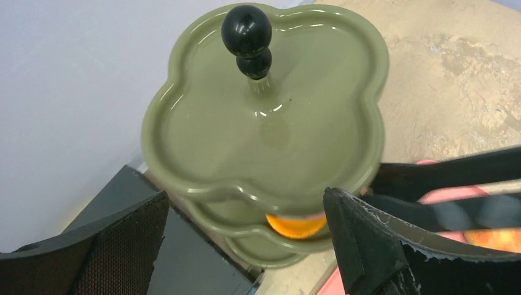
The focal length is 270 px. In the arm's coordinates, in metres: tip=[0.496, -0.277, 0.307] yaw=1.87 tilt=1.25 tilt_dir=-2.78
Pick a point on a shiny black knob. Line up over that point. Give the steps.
Shiny black knob: at (246, 26)
Spot straight below the gripper: (261, 206)
Offset right in the image ≈ 0.004 m
Offset up in the image ≈ 0.084 m
Image right, in the arm's axes = (cos(yaw), sin(yaw)) = (cos(1.87), sin(1.87)) = (-0.295, 0.956)
Image up, in the arm's axes = (-sin(yaw), cos(yaw)) = (-0.956, -0.295)
Move = offset right × image right + offset up × image up = 0.004 × (-0.295, 0.956) + 0.084 × (-0.956, -0.295) = (-0.081, -0.021) m
Target = tip + move = (0.496, -0.277) + (-0.081, -0.021) = (0.415, -0.298) m
Length of the move = √((-0.081)² + (-0.021)²) = 0.084 m
Lined up before moving (within 0.02 m)? 0.084 ≥ 0.02, so no
